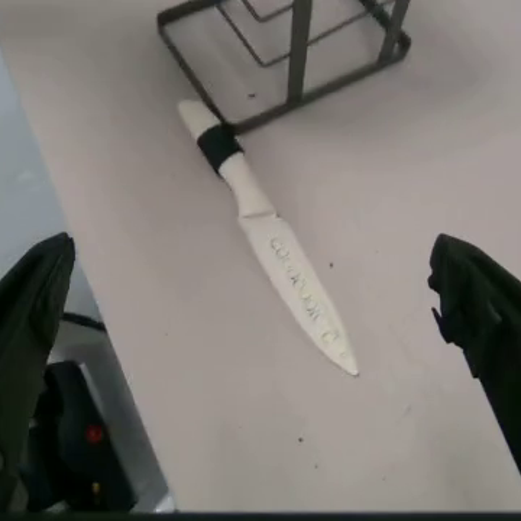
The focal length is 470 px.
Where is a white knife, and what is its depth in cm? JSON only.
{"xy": [281, 258], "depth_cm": 27.5}
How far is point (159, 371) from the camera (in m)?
0.264
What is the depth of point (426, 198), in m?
0.276
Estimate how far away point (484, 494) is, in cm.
23.1
